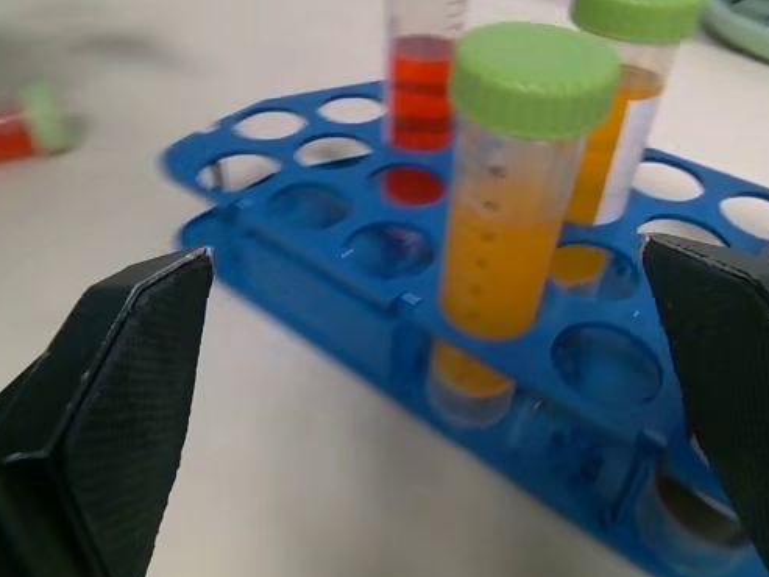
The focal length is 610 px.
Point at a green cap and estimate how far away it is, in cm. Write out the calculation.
Location: (531, 81)
Endpoints: (455, 70), (614, 92)
Size in pixels = √((614 − 455)² + (92 − 70)²) = 161 px
Physical size ≈ 3.2 cm
Depth = focal length × physical size ÷ size in pixels = 610 × 3.2 ÷ 161 = 12.1 cm
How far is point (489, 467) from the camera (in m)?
0.189
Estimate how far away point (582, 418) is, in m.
0.150
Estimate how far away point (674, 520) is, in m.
0.156
